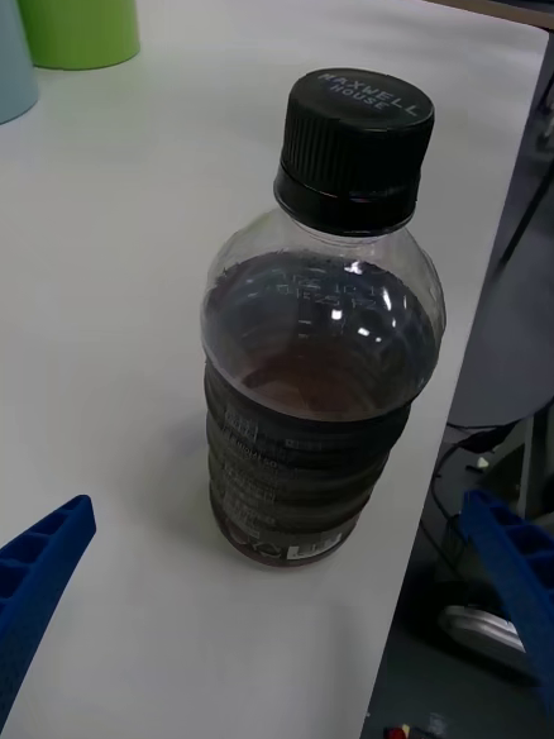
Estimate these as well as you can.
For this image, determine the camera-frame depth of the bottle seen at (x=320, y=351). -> 119 mm
